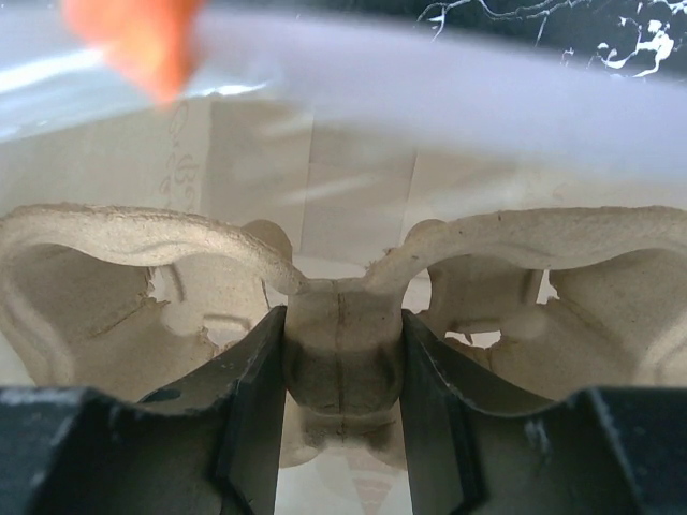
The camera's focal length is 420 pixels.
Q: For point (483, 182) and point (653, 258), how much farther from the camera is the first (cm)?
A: Looks like 18.1 centimeters.
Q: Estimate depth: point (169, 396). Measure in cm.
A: The camera is 7.4 centimeters from point (169, 396).
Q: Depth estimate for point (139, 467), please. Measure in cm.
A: Roughly 4.5 centimeters from the viewpoint.
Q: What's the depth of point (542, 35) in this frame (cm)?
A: Roughly 25.7 centimeters from the viewpoint.
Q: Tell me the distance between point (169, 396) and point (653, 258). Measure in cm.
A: It's about 12.7 centimeters.
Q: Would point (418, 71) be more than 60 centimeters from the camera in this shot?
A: No.
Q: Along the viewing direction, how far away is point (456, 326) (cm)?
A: Close to 15.8 centimeters.
